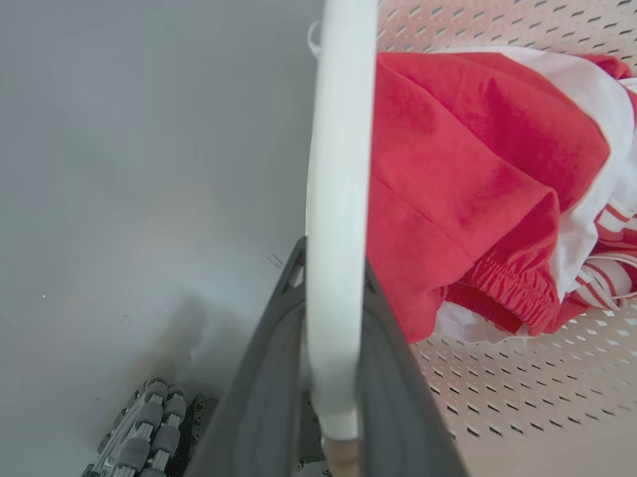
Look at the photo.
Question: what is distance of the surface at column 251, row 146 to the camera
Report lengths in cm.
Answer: The surface at column 251, row 146 lies at roughly 34.1 cm from the camera.

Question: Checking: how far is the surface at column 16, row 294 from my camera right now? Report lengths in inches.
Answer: Along the camera's viewing axis, the surface at column 16, row 294 is 12.7 in out.

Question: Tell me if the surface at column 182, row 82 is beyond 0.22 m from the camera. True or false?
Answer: true

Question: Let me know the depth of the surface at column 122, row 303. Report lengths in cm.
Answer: The distance from the camera to the surface at column 122, row 303 is 35.0 cm.

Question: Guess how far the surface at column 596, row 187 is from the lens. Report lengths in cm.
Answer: The depth of the surface at column 596, row 187 is 16.3 cm.

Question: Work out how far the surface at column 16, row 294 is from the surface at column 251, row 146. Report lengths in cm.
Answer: Going straight from the surface at column 16, row 294 to the surface at column 251, row 146 covers 29.0 cm.

